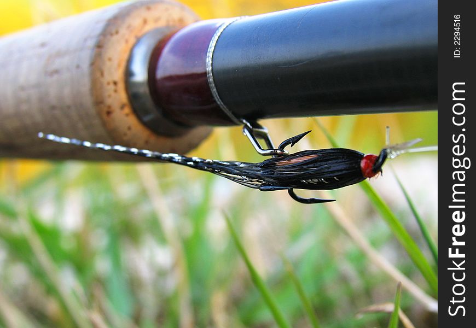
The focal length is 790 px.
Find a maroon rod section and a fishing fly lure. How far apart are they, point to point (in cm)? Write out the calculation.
Maroon rod section: pixel (186, 77), depth ≈ 13.3 cm
Fishing fly lure: pixel (276, 166), depth ≈ 12.3 cm
Difference in the image plane ≈ 2.1 cm
Depth difference = 13.3 - 12.3 = 1.0 cm
Straight-line distance = √(difference in the image plane² + depth difference²) = √(2.1² + 1.0²) = 2.3 cm
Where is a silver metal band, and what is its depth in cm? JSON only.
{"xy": [142, 85], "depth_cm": 14.2}
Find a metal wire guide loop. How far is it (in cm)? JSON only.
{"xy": [262, 135], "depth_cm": 13.5}
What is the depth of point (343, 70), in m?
0.113
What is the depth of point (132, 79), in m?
0.143
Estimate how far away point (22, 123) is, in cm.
16.3
